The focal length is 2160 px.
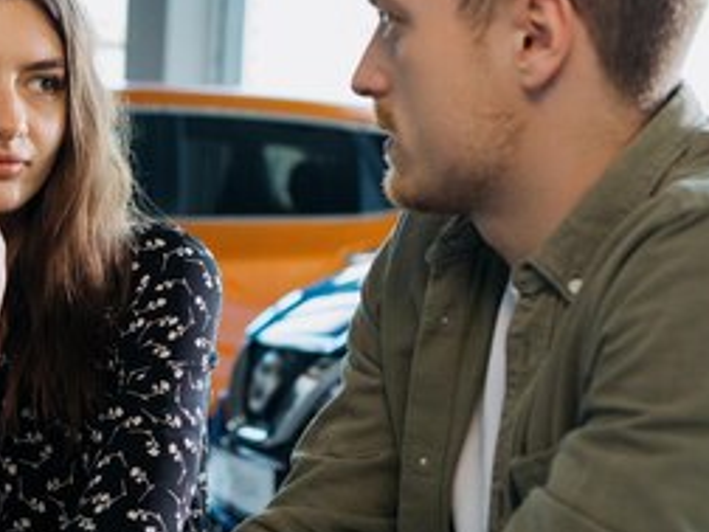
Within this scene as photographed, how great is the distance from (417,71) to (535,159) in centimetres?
11

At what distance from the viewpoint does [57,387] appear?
2382 mm

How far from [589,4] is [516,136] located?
0.37 ft

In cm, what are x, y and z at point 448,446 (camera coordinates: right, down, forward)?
(8, 14, 172)

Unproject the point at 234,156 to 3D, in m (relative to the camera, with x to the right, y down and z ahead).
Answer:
(-0.39, -0.36, 7.00)

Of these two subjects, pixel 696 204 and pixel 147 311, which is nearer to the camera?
pixel 696 204

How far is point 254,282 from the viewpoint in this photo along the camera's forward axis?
6827mm

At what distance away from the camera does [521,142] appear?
1.65 meters

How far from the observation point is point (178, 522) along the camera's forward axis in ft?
7.53

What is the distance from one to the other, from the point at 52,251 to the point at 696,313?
1188 millimetres

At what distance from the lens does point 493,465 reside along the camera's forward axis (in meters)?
1.62

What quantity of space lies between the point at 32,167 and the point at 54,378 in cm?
27

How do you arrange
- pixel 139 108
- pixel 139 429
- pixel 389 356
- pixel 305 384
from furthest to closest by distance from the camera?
pixel 139 108, pixel 305 384, pixel 139 429, pixel 389 356

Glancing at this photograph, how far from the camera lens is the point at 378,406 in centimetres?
184

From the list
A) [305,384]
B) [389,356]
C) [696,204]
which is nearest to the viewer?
[696,204]

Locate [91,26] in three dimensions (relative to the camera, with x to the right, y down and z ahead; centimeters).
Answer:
(-32, -29, 260)

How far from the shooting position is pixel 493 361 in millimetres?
1719

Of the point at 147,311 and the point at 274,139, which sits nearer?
the point at 147,311

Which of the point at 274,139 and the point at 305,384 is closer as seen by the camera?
the point at 305,384

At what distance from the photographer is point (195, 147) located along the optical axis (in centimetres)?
698

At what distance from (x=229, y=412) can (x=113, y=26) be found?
224 inches

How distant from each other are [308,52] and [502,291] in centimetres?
828

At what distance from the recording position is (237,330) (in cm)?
673
